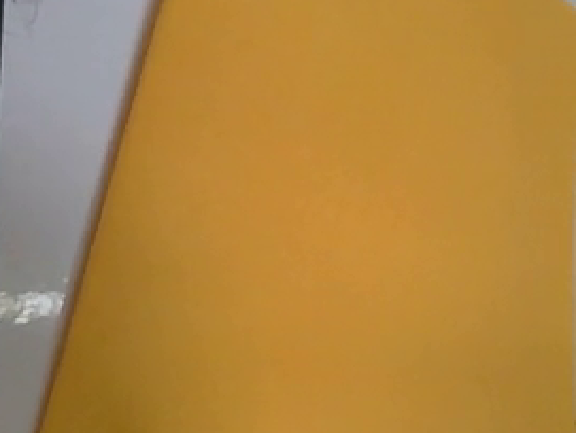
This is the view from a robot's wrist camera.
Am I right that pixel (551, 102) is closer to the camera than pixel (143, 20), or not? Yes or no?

no

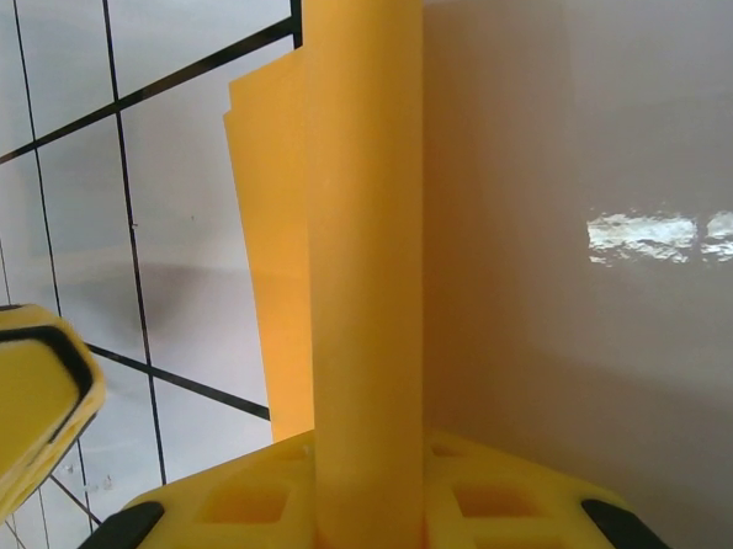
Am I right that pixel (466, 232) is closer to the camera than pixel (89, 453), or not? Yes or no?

yes

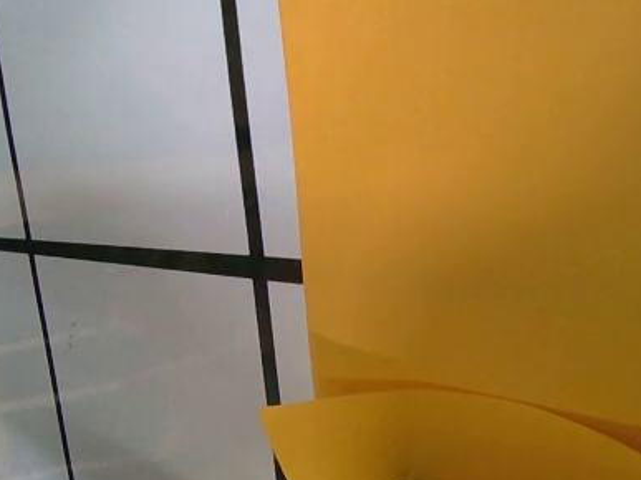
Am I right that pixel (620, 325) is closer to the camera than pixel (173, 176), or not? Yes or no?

yes

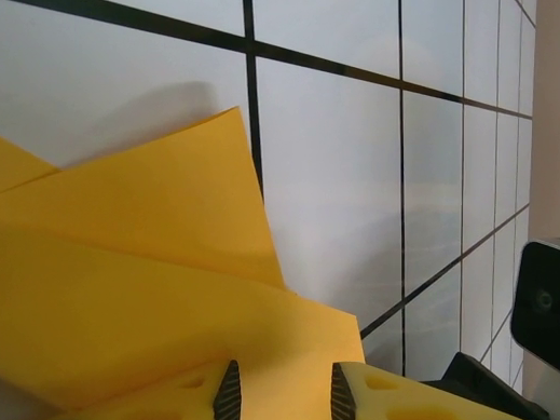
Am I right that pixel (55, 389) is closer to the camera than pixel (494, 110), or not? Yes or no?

yes

